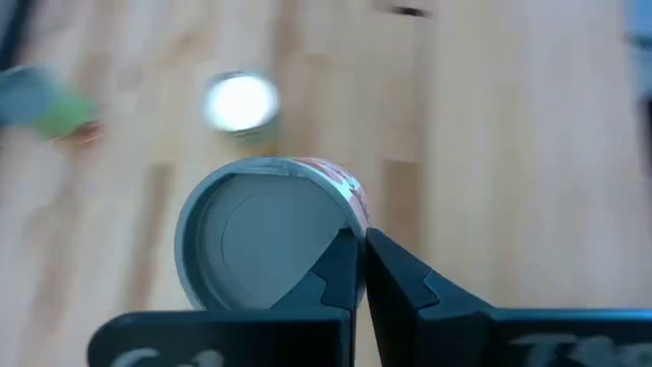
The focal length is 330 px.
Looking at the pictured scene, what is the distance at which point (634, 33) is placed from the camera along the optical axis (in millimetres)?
496

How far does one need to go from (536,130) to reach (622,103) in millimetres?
143

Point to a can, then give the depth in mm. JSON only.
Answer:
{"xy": [260, 240], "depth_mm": 125}

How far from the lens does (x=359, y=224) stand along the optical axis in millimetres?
101

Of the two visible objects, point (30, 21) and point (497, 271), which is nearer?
point (497, 271)

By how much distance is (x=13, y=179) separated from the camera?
40.0cm

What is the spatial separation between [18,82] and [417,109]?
1.502 ft

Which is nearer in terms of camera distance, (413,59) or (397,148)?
(397,148)

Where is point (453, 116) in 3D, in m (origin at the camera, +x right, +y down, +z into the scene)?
(0.171, -0.096, 0.451)

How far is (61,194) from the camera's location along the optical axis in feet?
1.312

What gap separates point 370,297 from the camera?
0.310 ft

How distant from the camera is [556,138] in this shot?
17.83 inches

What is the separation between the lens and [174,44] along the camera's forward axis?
0.451 m

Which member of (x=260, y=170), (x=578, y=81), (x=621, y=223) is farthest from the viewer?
(x=578, y=81)

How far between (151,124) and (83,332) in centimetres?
25.6

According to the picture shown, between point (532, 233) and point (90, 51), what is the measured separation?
0.634 m

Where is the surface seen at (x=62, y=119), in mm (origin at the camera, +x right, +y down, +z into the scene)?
(-302, -76, 370)

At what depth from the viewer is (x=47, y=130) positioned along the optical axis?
14.20 inches
